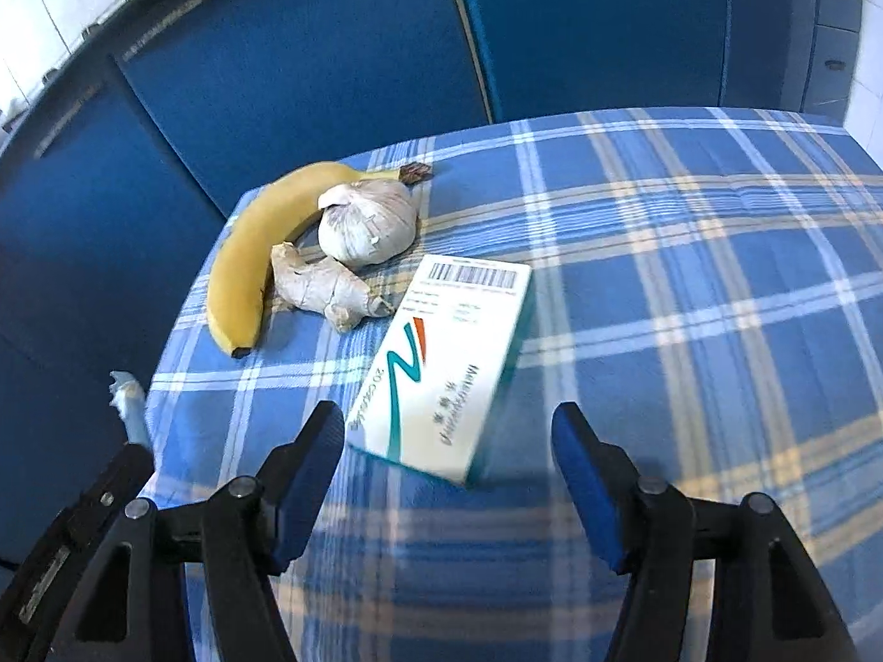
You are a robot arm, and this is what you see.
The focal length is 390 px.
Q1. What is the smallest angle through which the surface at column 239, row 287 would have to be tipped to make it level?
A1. 40 deg

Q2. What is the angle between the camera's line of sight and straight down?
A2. 35 deg

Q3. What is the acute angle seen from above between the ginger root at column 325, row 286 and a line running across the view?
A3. 37 deg

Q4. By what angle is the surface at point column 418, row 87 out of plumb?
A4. 1 deg

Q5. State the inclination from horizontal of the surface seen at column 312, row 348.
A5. 0 deg

